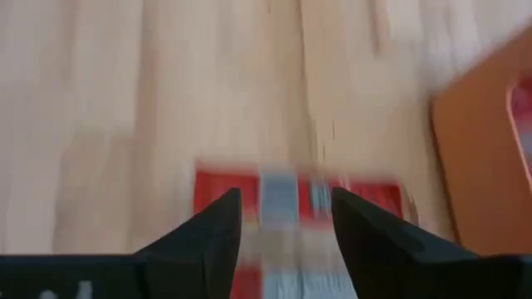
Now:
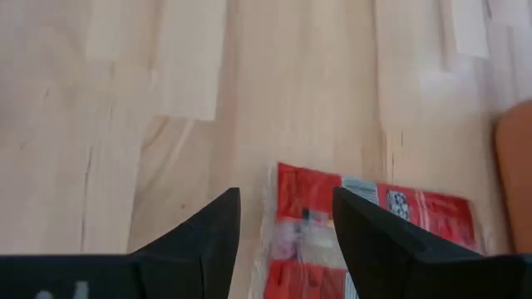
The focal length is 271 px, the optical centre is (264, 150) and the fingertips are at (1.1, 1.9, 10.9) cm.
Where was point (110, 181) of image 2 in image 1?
[29, 199]
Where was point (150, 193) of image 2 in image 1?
[71, 208]
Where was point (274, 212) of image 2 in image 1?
[193, 211]
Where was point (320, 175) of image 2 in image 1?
[239, 173]
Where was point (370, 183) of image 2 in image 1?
[293, 174]
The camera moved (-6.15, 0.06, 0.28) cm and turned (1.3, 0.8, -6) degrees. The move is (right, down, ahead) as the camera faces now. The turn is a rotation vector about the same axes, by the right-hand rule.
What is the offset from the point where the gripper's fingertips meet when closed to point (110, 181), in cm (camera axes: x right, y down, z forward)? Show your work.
Same point in image 1: (29, 199)
Lens distortion: small
Corrected for the turn = (29, 199) rotated by (-1.3, -0.8, 6) degrees = (17, 181)
Shift in x = 17 - 110 = -93 px
Pixels from centre = 17 - 264 = -247 px
Depth = (focal length · move right - pixels from centre · move ahead) / shift = (271 · (-6.15) - (-247) · 0.28) / (-93) = (-1666.65 - (-69.16)) / (-93) = -1597.49 / (-93) = 17.2 cm
Right of the camera = (x - centre x) · depth / focal length = (110 - 264) · 17.2 / 271 = -9.8 cm
Down from the camera = (y - centre y) · depth / focal length = (181 - 150) · 17.2 / 271 = 2.0 cm
Offset = (right, down, depth) - fingertips = (-9.8, 2.0, 17.2) - (1.1, 1.9, 10.9) = (-10.9, 0.1, 6.3) cm
Would closing now pinch that exact spot? no
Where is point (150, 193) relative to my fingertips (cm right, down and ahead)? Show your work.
Same point in image 1: (71, 208)
Lens distortion: small
Corrected for the turn = (71, 208) rotated by (-1.3, -0.8, 6) degrees = (59, 194)
Shift in x = 59 - 150 = -91 px
Pixels from centre = 59 - 264 = -205 px
Depth = (focal length · move right - pixels from centre · move ahead) / shift = (271 · (-6.15) - (-205) · 0.28) / (-91) = (-1666.65 - (-57.4)) / (-91) = -1609.25 / (-91) = 17.7 cm
Right of the camera = (x - centre x) · depth / focal length = (150 - 264) · 17.7 / 271 = -7.4 cm
Down from the camera = (y - centre y) · depth / focal length = (193 - 150) · 17.7 / 271 = 2.8 cm
Offset = (right, down, depth) - fingertips = (-7.4, 2.8, 17.7) - (1.1, 1.9, 10.9) = (-8.5, 0.9, 6.8) cm
Would closing now pinch that exact spot? no
